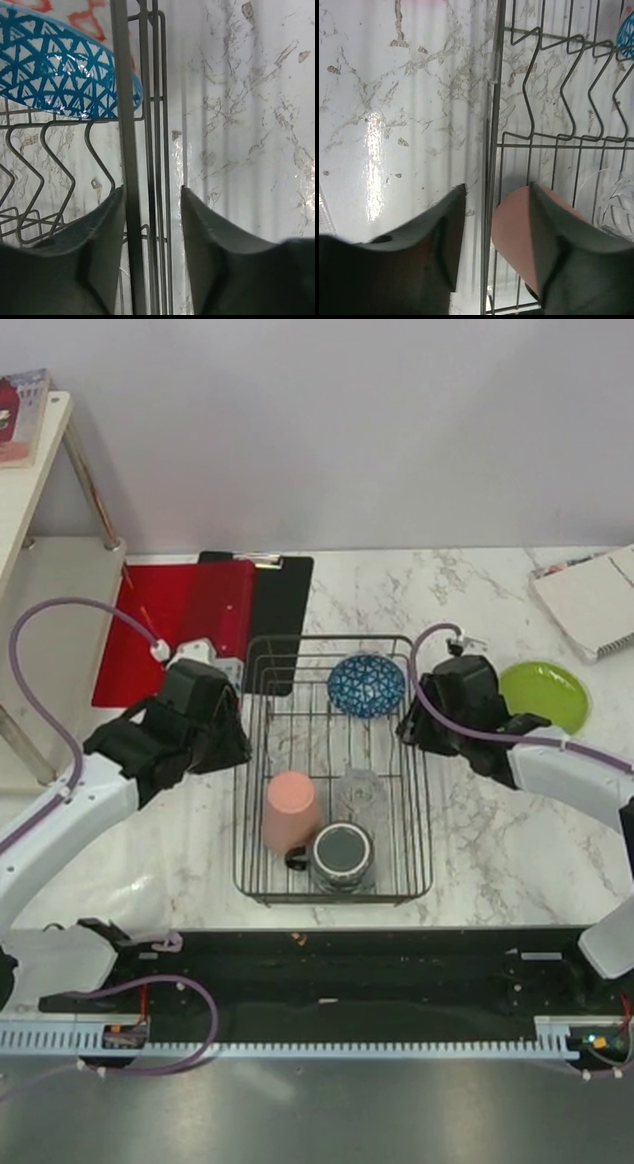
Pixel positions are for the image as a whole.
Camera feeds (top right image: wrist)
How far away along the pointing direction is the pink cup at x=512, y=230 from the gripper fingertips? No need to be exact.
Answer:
2 cm from the fingertips.
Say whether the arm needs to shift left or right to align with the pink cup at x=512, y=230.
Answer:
I'm going with right.
